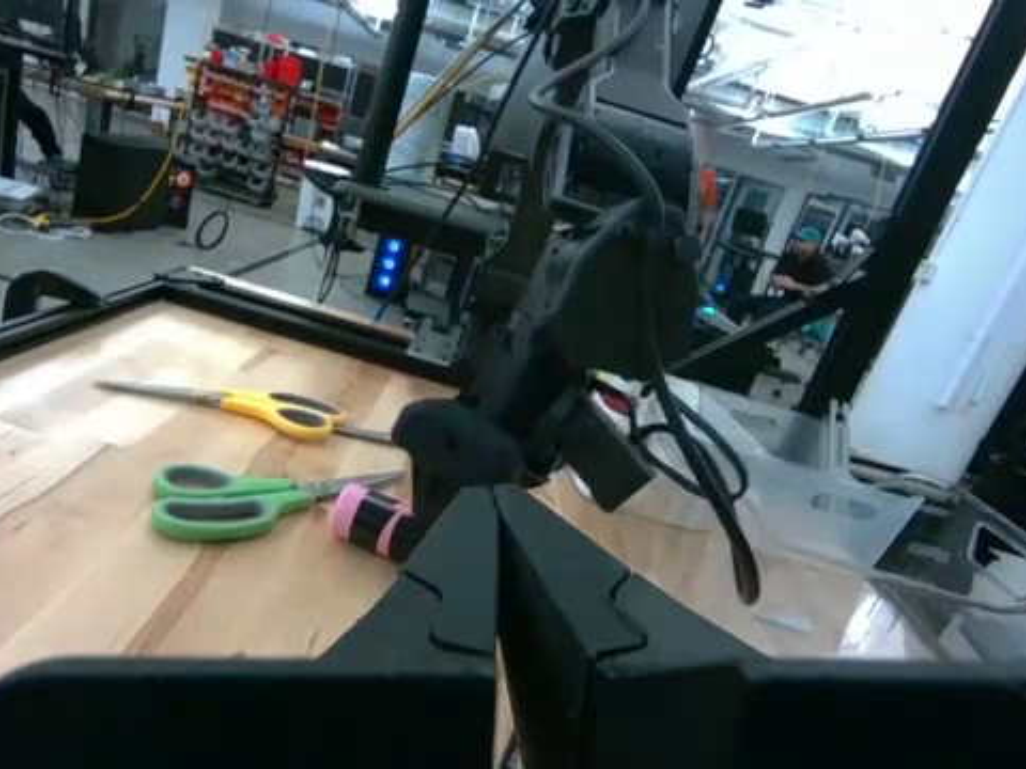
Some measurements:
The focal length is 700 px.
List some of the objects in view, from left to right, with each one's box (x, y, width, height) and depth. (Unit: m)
yellow scissors: [96, 380, 295, 64], 0.547 m
green scissors: [152, 464, 254, 79], 0.397 m

